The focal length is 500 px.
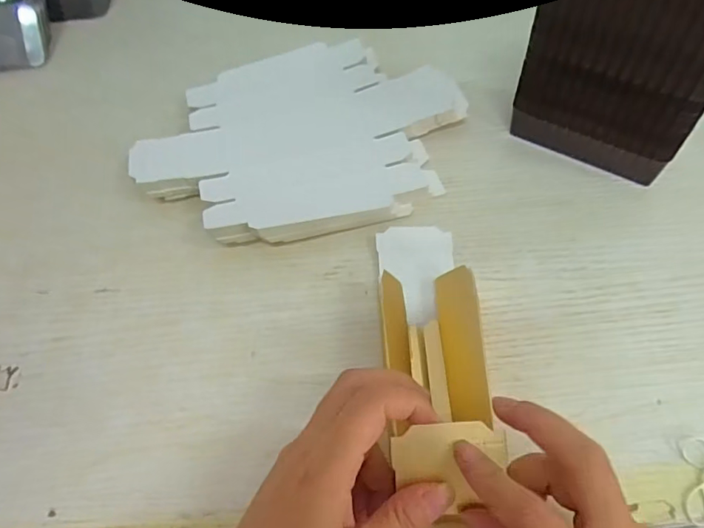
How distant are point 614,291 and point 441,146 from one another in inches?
6.53

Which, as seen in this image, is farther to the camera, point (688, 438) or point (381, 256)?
point (381, 256)

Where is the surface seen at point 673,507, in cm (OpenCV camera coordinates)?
(15.9, 12.1, 24.9)

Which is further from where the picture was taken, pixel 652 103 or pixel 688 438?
pixel 652 103

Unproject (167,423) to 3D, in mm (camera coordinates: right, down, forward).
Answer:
(-107, 92, 287)

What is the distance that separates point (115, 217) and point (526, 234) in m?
0.30

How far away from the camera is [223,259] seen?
0.35 m

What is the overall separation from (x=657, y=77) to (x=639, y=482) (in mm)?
230

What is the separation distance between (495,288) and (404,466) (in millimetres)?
141

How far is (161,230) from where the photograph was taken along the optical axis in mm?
361

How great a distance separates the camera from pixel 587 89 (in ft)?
1.08

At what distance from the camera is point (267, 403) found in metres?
0.29

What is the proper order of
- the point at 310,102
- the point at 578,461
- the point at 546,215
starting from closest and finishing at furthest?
the point at 578,461, the point at 546,215, the point at 310,102

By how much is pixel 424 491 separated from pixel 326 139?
0.26 meters

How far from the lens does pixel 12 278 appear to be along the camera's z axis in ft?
1.14

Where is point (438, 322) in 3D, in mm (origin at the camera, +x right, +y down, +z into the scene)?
(52, 35, 300)

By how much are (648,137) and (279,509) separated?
31.7cm

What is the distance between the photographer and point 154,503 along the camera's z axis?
26.3 cm

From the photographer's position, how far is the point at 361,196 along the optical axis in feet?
1.16

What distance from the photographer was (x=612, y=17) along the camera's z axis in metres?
0.29

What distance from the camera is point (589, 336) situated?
30.0cm

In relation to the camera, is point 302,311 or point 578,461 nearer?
point 578,461

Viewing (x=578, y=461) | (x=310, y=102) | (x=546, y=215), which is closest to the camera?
(x=578, y=461)
